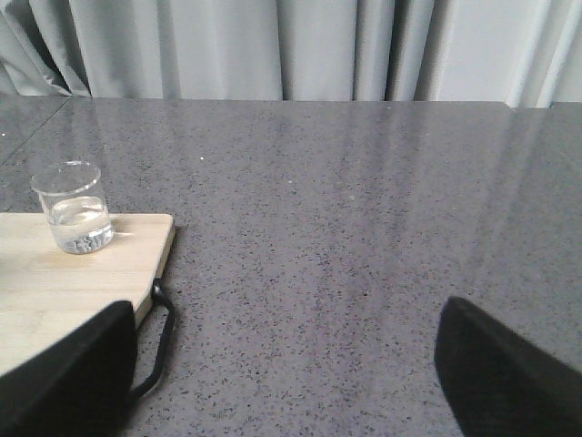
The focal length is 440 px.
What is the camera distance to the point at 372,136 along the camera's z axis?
1.948 ft

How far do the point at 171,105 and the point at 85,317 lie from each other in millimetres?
430

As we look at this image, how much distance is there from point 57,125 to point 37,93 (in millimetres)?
130

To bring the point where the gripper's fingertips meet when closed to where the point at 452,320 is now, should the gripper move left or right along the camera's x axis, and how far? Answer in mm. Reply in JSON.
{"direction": "right", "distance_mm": 37}

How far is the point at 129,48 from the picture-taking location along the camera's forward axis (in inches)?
26.11

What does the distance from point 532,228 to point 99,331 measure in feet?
1.415

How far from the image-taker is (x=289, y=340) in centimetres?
31.4

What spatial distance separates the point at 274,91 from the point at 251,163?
0.687 ft

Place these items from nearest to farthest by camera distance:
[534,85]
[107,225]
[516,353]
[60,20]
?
[516,353] → [107,225] → [60,20] → [534,85]

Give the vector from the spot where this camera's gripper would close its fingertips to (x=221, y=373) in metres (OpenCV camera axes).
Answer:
(-0.048, 0.075, 0.174)

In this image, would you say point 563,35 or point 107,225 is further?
point 563,35

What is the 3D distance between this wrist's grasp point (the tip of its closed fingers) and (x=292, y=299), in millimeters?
232

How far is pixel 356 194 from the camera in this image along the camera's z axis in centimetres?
47.5

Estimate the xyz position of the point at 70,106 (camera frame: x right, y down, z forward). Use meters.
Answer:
(-0.323, -0.147, 0.647)

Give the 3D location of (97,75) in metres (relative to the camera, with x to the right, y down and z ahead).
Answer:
(-0.291, -0.197, 0.662)

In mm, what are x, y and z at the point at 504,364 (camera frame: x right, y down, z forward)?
(40, 30, 86)

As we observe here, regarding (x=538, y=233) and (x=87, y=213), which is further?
(x=538, y=233)

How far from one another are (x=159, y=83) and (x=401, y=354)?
22.10 inches

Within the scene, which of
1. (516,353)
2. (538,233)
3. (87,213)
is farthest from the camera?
(538,233)

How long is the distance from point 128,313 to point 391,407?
21.8cm

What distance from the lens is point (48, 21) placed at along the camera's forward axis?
0.608 meters

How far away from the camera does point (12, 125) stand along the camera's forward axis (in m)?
0.593

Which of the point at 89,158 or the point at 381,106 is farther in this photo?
the point at 381,106

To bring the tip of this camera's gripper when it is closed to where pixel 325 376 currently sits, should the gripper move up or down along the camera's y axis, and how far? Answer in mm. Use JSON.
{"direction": "down", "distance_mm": 77}

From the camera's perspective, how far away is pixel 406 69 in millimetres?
676

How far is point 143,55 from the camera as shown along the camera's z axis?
0.671 meters

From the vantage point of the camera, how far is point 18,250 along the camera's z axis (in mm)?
361
